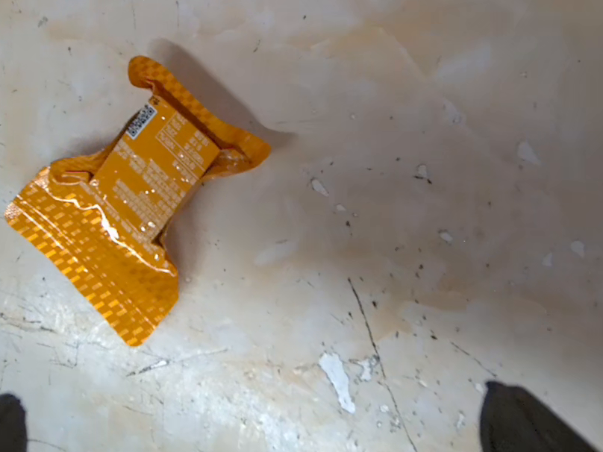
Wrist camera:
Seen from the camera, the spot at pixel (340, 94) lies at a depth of 19 centimetres.
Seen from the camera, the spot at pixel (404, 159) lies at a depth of 19 centimetres.
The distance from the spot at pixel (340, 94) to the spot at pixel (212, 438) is 13 centimetres.
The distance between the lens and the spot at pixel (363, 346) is 20 centimetres.
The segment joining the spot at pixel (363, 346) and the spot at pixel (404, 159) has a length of 7 centimetres.
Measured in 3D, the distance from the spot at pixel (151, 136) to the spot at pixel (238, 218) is 5 centimetres.
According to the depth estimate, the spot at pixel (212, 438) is 20 centimetres from the camera.
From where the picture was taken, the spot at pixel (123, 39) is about 19 centimetres away.
